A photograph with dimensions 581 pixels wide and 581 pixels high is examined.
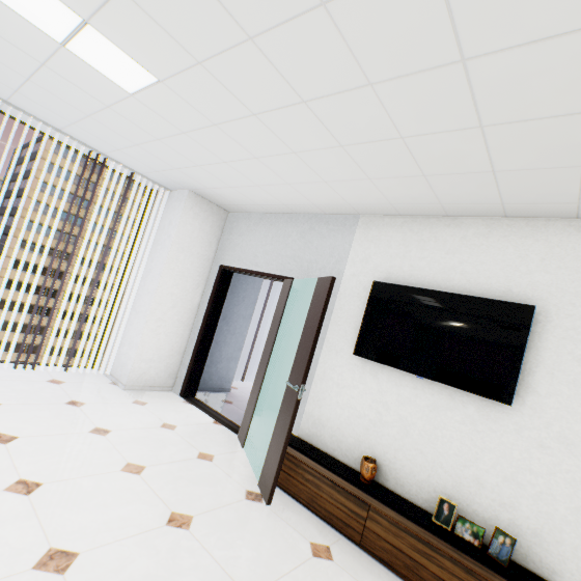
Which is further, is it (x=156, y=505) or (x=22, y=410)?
(x=22, y=410)

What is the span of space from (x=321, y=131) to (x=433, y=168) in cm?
90

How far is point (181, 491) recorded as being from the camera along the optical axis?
2.69m

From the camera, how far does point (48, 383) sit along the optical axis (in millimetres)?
4211

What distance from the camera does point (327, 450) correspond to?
3397mm

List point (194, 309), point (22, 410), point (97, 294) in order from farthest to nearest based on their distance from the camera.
point (97, 294), point (194, 309), point (22, 410)

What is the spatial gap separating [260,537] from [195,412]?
97.6 inches

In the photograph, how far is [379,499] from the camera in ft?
8.82

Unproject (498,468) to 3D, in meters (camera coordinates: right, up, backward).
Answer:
(1.62, -1.39, -2.47)

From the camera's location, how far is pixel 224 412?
4936 mm

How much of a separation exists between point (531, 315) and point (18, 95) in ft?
17.3

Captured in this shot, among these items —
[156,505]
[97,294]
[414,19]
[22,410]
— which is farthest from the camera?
[97,294]

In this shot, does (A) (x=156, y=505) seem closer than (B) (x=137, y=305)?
Yes

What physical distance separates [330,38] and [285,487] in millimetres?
3431

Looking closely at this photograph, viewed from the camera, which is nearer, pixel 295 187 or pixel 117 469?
pixel 117 469

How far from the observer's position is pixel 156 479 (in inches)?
109

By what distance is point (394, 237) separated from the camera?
140 inches

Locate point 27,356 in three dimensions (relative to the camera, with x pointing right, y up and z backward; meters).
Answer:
(-46.05, -11.69, -60.09)

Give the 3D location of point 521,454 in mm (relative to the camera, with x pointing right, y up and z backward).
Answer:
(1755, -1250, -2401)

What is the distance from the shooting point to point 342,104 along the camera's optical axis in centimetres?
216

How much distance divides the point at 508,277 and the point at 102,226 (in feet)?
244

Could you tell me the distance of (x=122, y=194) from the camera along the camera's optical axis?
67.6m

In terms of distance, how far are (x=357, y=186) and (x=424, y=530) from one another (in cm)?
295
